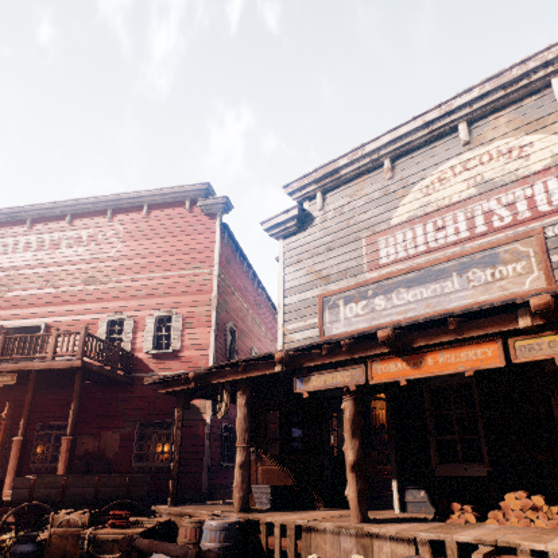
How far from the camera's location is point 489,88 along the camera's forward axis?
867cm

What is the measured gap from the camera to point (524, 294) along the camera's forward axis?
5.43 m

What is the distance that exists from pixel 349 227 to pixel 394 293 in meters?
3.92

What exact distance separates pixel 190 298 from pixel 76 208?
727 centimetres

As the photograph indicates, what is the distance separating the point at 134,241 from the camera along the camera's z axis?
1821 cm

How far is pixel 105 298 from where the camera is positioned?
1736cm

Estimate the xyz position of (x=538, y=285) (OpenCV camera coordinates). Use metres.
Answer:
(3.23, 0.09, 5.39)

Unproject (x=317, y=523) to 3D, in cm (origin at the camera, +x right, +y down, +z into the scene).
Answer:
(58, 374, 631)

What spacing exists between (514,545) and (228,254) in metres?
15.2

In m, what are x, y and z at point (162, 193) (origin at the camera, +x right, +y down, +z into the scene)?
(-4.93, -3.55, 18.53)

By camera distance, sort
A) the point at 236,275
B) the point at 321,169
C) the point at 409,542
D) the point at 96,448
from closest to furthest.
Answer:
the point at 409,542, the point at 321,169, the point at 96,448, the point at 236,275

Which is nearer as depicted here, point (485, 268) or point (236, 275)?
point (485, 268)

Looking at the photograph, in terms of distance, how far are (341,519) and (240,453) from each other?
2.25m

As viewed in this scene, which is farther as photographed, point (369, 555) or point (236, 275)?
point (236, 275)

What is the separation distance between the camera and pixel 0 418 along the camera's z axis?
10.5 m

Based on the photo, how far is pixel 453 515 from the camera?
635cm

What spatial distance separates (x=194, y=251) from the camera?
57.2 feet

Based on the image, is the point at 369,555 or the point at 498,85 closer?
the point at 369,555

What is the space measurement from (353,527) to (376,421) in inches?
290

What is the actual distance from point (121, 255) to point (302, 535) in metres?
14.3

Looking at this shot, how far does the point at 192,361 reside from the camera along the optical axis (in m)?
15.6

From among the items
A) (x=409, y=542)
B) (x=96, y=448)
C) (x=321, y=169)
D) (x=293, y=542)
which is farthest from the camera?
(x=96, y=448)

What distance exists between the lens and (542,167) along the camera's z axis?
781 centimetres
